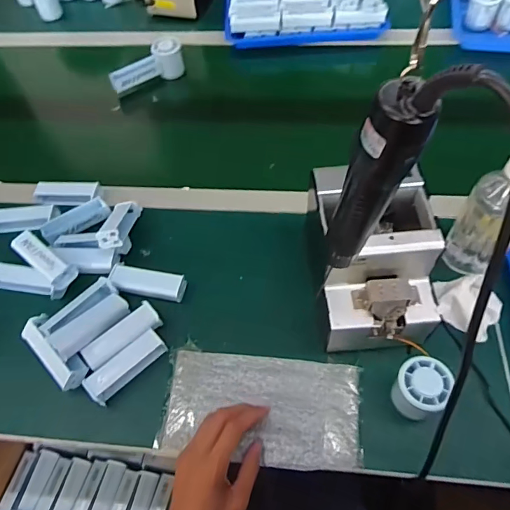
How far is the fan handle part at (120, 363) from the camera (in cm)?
53.2
